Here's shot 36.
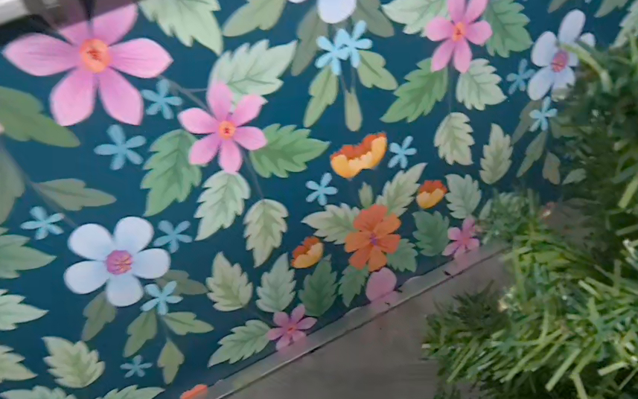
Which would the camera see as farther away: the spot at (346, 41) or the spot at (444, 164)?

the spot at (444, 164)

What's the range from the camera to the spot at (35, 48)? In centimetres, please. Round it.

~37 centimetres

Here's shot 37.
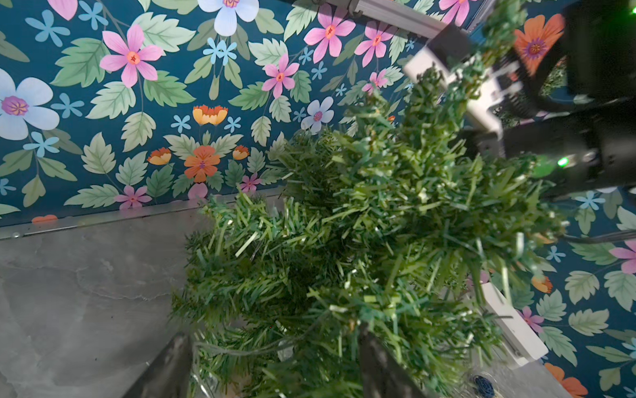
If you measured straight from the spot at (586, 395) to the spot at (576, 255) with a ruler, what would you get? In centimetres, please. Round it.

~29 centimetres

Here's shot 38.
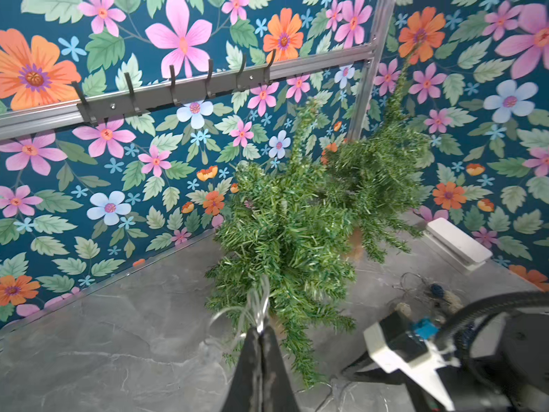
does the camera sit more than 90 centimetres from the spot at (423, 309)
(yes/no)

no

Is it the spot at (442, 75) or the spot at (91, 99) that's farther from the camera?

the spot at (442, 75)

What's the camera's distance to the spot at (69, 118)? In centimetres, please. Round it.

~38 centimetres

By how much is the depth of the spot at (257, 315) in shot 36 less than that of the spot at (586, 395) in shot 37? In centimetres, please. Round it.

14 centimetres

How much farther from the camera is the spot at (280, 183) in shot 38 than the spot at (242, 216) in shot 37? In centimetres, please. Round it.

13 centimetres

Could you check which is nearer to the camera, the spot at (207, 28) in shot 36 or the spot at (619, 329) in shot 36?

the spot at (619, 329) in shot 36

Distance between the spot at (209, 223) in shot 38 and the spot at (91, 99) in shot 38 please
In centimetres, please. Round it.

~43 centimetres

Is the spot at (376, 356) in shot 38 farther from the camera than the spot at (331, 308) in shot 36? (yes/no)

no

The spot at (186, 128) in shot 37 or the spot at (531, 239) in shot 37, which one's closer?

the spot at (531, 239) in shot 37

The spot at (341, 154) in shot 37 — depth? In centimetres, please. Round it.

~15 centimetres

